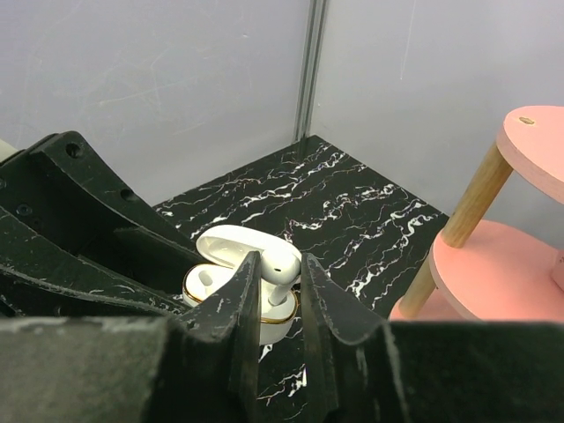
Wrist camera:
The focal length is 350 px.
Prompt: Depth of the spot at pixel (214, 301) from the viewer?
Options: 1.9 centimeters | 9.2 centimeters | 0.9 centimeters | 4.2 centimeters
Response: 9.2 centimeters

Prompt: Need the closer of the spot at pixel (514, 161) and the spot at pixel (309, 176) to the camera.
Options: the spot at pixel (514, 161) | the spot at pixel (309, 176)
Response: the spot at pixel (514, 161)

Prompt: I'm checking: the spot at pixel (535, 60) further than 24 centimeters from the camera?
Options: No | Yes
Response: Yes

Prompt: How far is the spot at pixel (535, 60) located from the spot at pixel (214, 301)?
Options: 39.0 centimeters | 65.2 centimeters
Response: 65.2 centimeters

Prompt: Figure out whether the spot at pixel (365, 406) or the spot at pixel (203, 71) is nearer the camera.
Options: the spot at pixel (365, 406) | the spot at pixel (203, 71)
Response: the spot at pixel (365, 406)

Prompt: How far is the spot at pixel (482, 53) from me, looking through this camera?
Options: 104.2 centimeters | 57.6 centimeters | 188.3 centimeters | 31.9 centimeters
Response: 57.6 centimeters

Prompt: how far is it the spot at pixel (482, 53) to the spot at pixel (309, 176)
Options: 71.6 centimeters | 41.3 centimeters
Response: 41.3 centimeters

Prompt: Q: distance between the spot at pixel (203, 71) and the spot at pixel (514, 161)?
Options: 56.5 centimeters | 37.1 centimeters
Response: 56.5 centimeters

